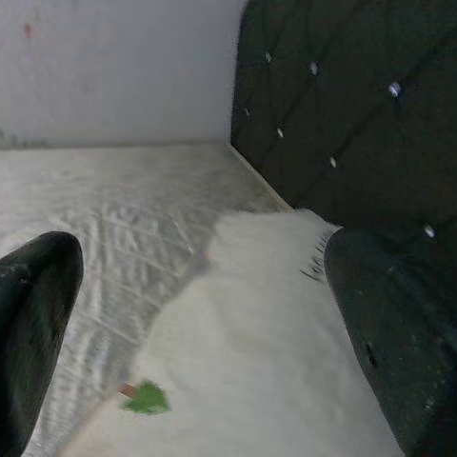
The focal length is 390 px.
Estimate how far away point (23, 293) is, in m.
0.068
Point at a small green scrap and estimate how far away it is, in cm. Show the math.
Position in the image: (149, 397)
Edges: (127, 397), (166, 397)
Span in the image = 166 - 127 = 39 px
Real span ≈ 4.0 cm
Depth = focal length × real span / span in the image = 390 × 4.0 / 39 = 40.0 cm
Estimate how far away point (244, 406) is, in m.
0.349
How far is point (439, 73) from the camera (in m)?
0.543
